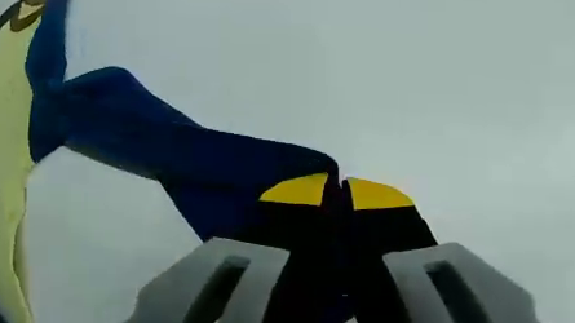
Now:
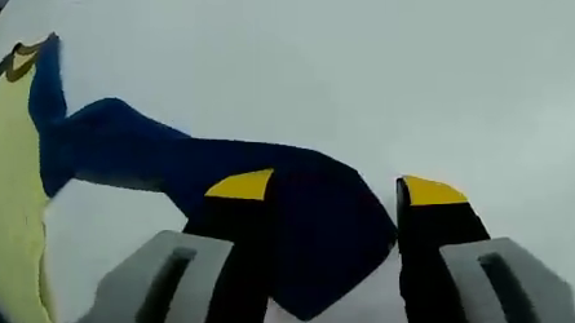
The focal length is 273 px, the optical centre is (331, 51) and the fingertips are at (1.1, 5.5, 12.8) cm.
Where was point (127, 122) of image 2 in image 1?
[131, 97]
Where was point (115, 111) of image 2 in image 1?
[120, 83]
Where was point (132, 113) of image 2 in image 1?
[138, 87]
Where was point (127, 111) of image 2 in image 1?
[133, 85]
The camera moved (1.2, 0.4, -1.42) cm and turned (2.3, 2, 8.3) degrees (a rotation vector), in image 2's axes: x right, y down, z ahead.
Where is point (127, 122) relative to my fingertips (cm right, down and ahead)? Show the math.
Match in image 1: (131, 97)
Lens distortion: significant, but it mostly cancels in the depth
Without the rotation = (131, 97) rotated by (-2.3, -2, -8.3) degrees = (124, 140)
Shift in y = 140 - 122 = 18 px
Pixels from centre = 140 - 51 = 89 px
Depth = (focal length * move down - pixels from centre * move ahead) / shift = (273 * 0.4 - 89 * (-1.42)) / 18 = (109.2 - (-126.38)) / 18 = 235.58 / 18 = 13.1 cm
Right of the camera ~ -12.8 cm
Down from the camera ~ 4.4 cm
Offset = (right, down, depth) - fingertips = (-12.8, 4.4, 13.1) - (1.1, 5.5, 12.8) = (-13.9, -1.1, 0.3) cm
Between the fingers? no
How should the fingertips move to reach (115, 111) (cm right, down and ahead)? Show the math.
Match in image 1: (120, 83)
Lens distortion: too large to triangulate
Depth by eye ~ 14.9 cm
Right of the camera ~ -15.8 cm
Down from the camera ~ 4.4 cm
Offset = (right, down, depth) - fingertips = (-15.8, 4.4, 14.9) - (1.1, 5.5, 12.8) = (-16.9, -1.1, 2.1) cm
Between the fingers? no
